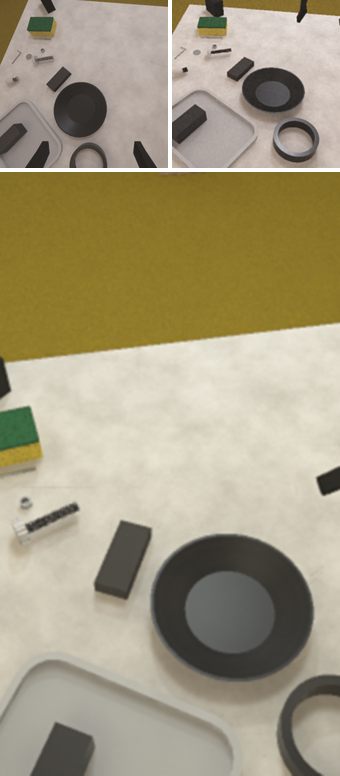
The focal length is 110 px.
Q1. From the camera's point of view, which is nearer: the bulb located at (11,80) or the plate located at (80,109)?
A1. The plate is nearer.

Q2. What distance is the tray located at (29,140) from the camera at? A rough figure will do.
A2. The tray located at (29,140) sits about 14 inches away.

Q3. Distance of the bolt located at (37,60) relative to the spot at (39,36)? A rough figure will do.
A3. It's about 4 inches.

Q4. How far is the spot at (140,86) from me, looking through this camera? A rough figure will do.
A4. The camera is 13 inches from the spot at (140,86).

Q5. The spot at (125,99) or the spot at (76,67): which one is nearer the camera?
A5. That's the spot at (125,99).

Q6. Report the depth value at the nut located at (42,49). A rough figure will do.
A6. 16 inches or so.

